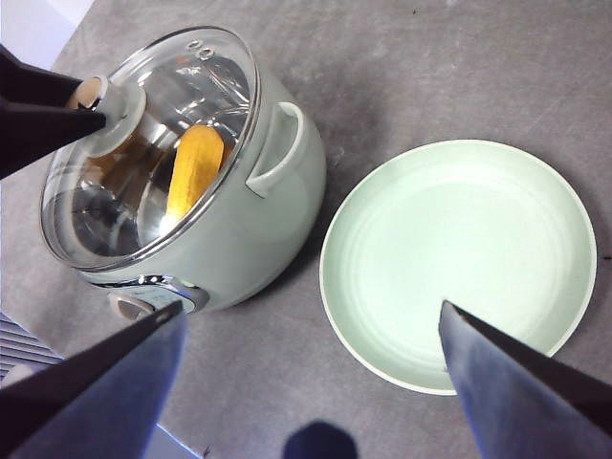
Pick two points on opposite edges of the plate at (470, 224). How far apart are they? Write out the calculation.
True span: about 19.9 cm
Edge pixels: (327, 313), (585, 211)
Apparent span = sqrt((585 - 327)^2 + (313 - 211)^2) = 277 px
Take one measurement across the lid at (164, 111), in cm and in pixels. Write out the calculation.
True span: about 22.7 cm
Edge pixels: (67, 263), (217, 29)
Apparent span = sqrt((217 - 67)^2 + (263 - 29)^2) = 278 px
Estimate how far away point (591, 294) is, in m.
0.270
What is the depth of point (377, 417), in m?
0.326
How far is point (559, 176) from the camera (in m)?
0.307
